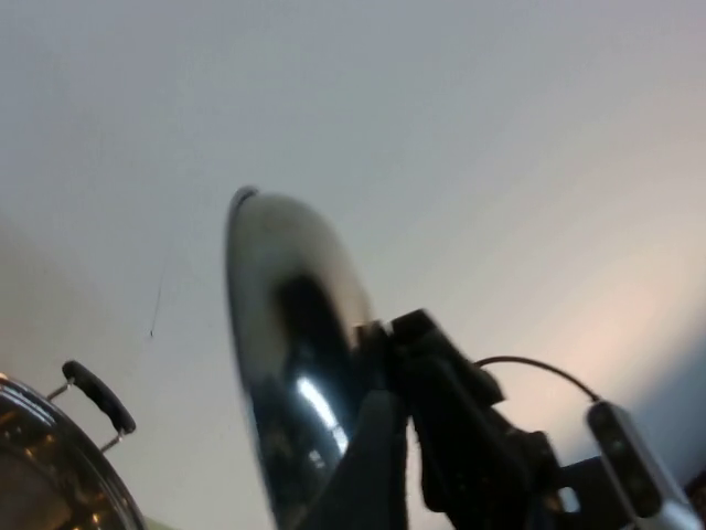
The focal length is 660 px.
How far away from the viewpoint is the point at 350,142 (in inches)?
25.73

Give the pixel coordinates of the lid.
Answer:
(281, 343)

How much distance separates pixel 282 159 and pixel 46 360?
11.48 inches

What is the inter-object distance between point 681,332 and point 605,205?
383 millimetres

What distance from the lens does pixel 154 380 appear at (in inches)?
28.33

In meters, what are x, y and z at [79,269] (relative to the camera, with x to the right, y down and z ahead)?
(-0.242, -0.004, 0.603)

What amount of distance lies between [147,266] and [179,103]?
0.534 ft

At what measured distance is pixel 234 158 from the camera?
0.609 metres

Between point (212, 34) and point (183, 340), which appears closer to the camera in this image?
point (212, 34)

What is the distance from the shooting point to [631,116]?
79.4 cm

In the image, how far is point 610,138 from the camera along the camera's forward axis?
801 millimetres

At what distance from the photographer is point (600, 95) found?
0.755 meters

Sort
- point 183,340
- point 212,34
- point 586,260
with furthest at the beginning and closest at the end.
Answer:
point 586,260, point 183,340, point 212,34

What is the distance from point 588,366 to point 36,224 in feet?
2.711

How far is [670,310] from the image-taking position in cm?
106.5

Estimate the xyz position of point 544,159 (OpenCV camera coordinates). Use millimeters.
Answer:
(226, -133, 776)

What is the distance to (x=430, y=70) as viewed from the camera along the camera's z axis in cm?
64.9
